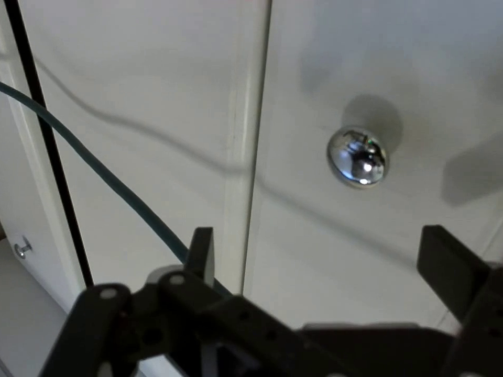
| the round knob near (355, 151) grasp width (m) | 0.027 |
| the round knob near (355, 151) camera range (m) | 0.188 |
